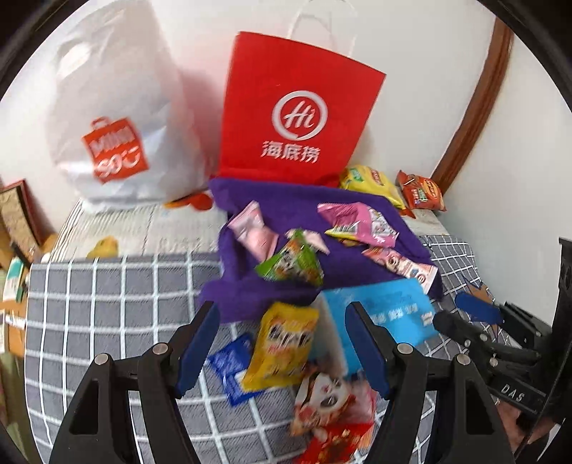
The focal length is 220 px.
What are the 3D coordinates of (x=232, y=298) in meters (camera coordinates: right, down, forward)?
(-0.049, 0.049, 0.207)

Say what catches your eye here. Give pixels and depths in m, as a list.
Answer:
- red-and-white cartoon packet (329, 403): 0.154 m
- red paper bag (296, 114): 0.288 m
- white plastic bag (114, 118): 0.171 m
- yellow packet (282, 346): 0.169 m
- small blue sachet (232, 367): 0.181 m

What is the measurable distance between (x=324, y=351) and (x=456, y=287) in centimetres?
36.0

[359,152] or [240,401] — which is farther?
[359,152]

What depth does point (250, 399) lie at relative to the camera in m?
0.177

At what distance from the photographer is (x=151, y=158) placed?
23.9 cm

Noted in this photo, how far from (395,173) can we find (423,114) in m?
0.211

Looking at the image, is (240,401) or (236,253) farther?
(236,253)

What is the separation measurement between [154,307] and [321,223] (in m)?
0.283

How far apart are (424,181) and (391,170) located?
0.122 metres

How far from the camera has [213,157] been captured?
405mm

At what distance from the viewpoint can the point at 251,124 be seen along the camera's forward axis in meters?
0.288

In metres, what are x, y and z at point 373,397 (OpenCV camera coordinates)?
(0.086, 0.142, 0.160)

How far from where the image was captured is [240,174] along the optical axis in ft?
1.143

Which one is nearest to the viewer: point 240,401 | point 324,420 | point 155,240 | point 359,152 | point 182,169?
point 324,420

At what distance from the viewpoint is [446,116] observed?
17.00 inches

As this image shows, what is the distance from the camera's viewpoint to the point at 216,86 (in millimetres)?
303

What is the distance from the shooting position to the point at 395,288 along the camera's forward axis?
23.4cm
